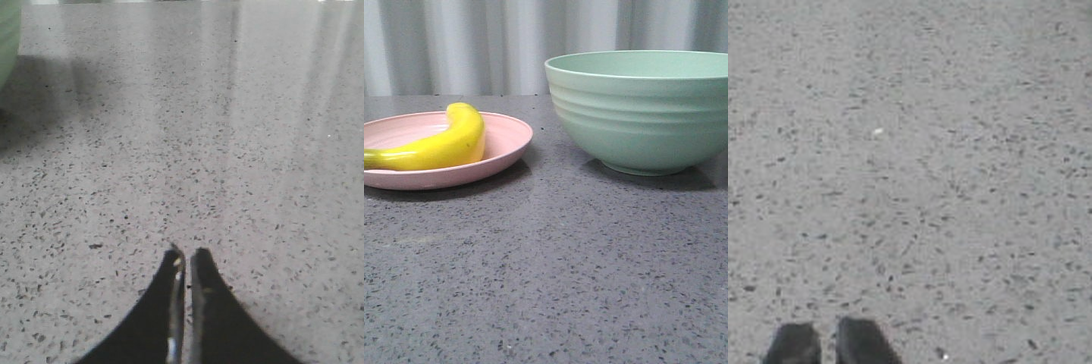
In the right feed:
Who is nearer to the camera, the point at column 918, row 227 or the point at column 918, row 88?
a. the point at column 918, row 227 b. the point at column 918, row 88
a.

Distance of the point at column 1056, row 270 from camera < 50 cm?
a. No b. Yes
b.

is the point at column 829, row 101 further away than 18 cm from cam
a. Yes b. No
a.

